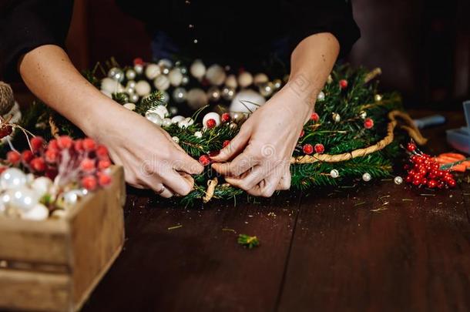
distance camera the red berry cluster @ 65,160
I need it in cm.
84.9
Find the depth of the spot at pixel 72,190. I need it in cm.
85.7
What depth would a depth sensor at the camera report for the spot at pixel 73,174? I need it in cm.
84.8
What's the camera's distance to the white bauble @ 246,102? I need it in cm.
125.4
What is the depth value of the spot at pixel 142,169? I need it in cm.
103.8
